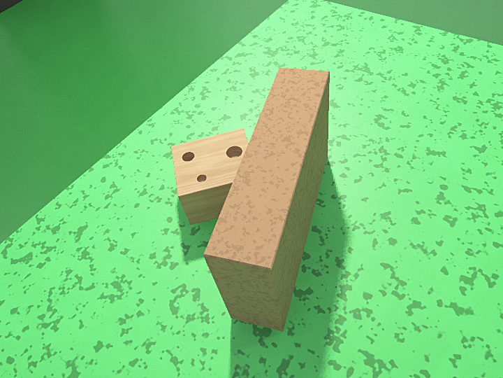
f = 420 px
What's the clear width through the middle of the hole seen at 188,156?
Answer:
Around 0.013 m.
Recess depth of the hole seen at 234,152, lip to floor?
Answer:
Around 0.008 m.
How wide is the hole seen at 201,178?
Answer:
Around 0.009 m.
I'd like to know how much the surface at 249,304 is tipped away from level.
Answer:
Around 90°.
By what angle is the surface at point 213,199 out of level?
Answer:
Around 90°.
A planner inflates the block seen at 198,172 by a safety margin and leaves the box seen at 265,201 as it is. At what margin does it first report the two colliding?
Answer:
Around 0.005 m.
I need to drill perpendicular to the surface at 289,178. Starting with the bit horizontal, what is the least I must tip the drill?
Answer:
Around 90°.
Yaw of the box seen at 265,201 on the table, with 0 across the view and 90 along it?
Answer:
Around 73°.
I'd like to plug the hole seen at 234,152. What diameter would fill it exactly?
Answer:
Around 0.016 m.
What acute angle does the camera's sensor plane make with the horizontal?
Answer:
Around 38°.
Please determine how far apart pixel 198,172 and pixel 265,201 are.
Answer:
Around 0.127 m.
